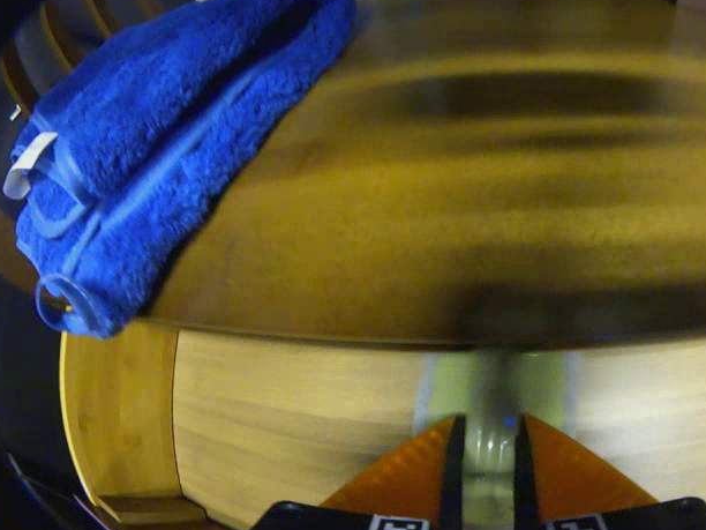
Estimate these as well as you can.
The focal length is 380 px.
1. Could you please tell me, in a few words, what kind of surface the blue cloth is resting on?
A brown wooden surface
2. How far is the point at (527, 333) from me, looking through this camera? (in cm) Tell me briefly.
I'd estimate 6.8 cm.
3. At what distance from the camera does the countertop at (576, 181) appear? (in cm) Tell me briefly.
I'd say 7.8 cm.
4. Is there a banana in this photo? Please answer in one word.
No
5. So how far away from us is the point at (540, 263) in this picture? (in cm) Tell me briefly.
It's roughly 7.3 cm from the lens.
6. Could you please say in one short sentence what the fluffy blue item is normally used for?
It is normally used for drying or wiping things.
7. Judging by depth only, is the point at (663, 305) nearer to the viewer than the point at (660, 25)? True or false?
true
